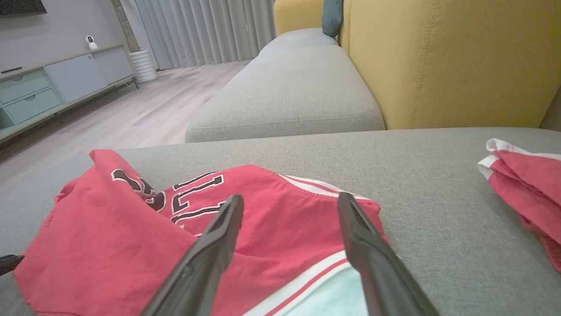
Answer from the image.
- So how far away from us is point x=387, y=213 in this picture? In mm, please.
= 238
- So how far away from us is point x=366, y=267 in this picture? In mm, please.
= 72
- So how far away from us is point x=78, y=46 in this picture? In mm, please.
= 2617
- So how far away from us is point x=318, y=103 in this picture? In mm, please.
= 643
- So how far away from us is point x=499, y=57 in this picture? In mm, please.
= 424
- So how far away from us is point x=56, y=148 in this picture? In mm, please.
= 1672
